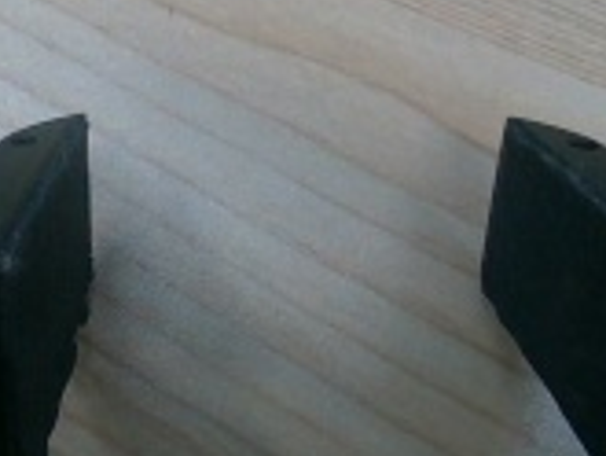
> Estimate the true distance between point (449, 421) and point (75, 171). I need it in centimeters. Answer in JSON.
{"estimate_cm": 5.6}
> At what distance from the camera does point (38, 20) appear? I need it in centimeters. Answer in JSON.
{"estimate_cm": 12.4}
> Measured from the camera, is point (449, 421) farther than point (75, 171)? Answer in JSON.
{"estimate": true}
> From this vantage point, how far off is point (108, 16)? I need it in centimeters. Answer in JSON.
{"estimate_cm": 12.5}
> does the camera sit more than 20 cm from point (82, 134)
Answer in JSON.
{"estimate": false}
